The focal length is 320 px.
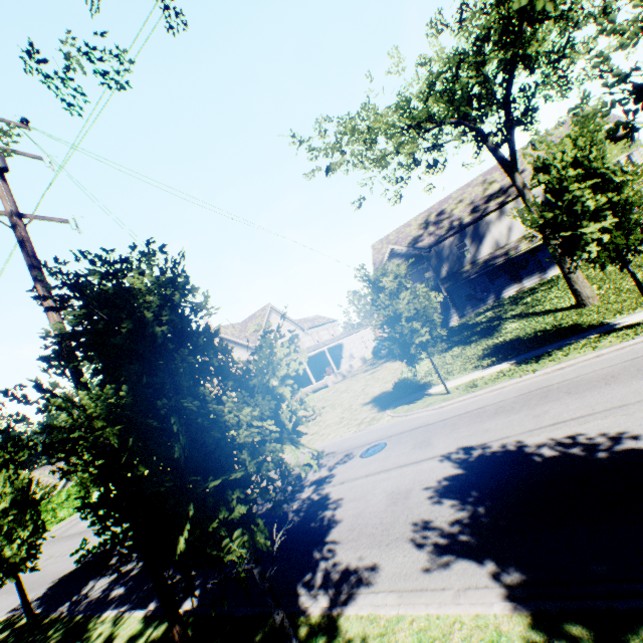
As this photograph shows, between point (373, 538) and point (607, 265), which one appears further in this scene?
point (607, 265)

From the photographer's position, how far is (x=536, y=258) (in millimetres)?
25484

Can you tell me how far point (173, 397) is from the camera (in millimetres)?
4199

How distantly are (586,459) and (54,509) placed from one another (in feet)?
173

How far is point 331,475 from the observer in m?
11.1

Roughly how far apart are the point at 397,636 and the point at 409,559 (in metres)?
1.50

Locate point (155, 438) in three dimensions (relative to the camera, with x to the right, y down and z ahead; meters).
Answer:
(-2.03, 1.43, 3.92)

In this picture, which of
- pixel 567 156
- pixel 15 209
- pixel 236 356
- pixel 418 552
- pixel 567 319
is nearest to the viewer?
pixel 418 552

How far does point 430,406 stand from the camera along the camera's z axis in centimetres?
1305

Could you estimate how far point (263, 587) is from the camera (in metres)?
4.23

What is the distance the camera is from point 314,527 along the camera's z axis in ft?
26.9

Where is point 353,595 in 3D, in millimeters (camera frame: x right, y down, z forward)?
(533, 4614, 5418)

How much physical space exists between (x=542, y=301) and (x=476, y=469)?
16.1m

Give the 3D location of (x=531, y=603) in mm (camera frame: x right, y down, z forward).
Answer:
(2484, 3326, 3795)

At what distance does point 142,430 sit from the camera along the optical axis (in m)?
3.92

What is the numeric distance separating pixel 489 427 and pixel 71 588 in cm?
1702

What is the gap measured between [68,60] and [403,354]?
40.9ft

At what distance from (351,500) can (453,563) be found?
156 inches

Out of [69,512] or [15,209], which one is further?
[69,512]

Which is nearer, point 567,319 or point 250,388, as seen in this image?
point 250,388

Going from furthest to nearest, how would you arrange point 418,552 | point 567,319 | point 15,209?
point 567,319
point 15,209
point 418,552

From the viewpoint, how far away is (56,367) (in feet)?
11.5

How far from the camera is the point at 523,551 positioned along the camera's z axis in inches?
184
